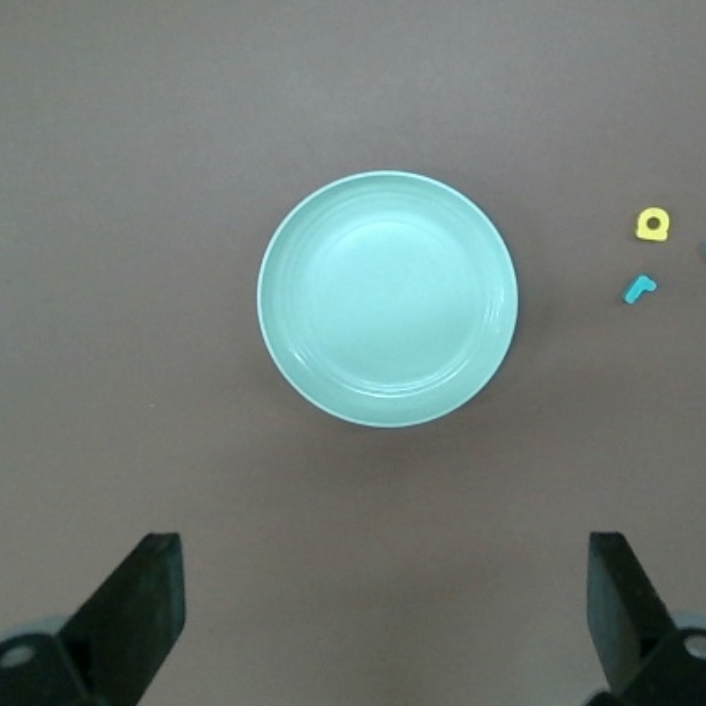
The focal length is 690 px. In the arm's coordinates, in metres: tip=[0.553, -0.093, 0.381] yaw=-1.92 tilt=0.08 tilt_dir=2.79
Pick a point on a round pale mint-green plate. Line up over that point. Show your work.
Round pale mint-green plate: pixel (385, 300)
Spot straight below the gripper: (418, 284)
Gap right in the picture ~ -0.025 m
Gap up in the picture ~ -0.012 m
Picture right, in the arm's axes = (cos(yaw), sin(yaw)) = (cos(-1.92), sin(-1.92)) = (-0.342, -0.940)
Picture up, in the arm's axes = (-sin(yaw), cos(yaw)) = (0.940, -0.342)
Move = gap right * picture right + gap up * picture up = -0.025 * (-0.342, -0.940) + (-0.012) * (0.940, -0.342) = (-0.003, 0.028) m
New position = tip + move = (0.553, -0.093) + (-0.003, 0.028) = (0.550, -0.065) m
Distance to move = sqrt((-0.003)**2 + 0.028**2) = 0.028 m
Lined up already (within 0.02 m)? 0.028 >= 0.02, so no
